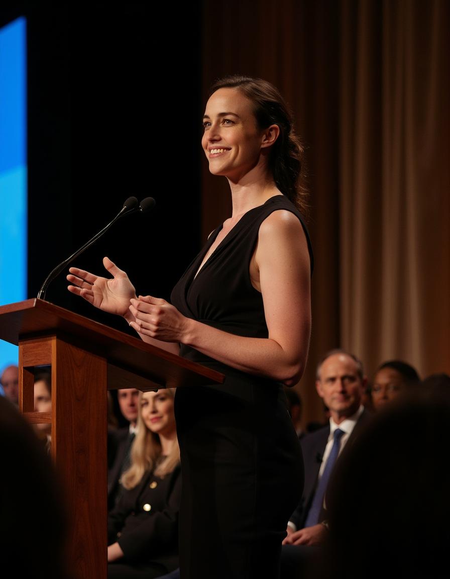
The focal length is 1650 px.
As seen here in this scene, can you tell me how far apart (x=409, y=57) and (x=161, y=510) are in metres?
5.64

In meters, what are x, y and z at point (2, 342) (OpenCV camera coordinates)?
(-1.53, 0.36, 11.34)

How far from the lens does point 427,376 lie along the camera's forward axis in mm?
11805

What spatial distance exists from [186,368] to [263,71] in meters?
11.0

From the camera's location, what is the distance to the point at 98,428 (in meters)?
3.26

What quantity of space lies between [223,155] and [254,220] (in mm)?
297

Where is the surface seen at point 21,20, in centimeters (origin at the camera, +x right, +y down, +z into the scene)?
(-149, -196, 1205)

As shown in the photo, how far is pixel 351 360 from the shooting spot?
9.10 metres

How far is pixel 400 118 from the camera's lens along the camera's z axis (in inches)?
484

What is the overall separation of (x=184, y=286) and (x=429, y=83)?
8495mm

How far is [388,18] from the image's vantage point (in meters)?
12.4

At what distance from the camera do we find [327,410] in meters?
12.2

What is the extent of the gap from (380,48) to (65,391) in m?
9.90

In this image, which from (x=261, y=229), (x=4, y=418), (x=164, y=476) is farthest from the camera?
(x=164, y=476)

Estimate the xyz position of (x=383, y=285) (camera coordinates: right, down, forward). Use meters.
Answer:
(1.20, -0.03, 12.45)

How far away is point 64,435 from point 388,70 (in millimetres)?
9632

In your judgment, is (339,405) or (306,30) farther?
(306,30)

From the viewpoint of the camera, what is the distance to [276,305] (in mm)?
3336

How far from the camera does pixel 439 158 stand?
39.3 ft

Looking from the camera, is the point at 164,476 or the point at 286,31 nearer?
the point at 164,476

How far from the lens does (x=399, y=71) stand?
40.2 feet

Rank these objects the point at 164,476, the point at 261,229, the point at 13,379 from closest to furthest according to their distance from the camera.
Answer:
the point at 261,229 → the point at 164,476 → the point at 13,379

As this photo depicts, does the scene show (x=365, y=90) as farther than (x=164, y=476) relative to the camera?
Yes
